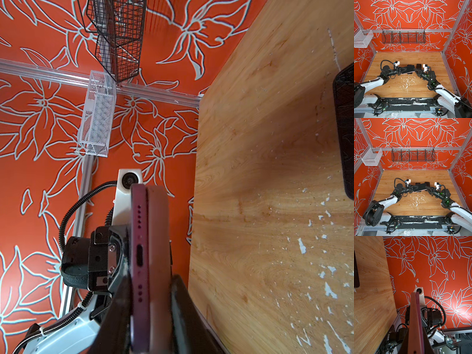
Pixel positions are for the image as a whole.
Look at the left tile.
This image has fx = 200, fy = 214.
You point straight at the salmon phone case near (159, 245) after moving 0.4cm right and 2.3cm up.
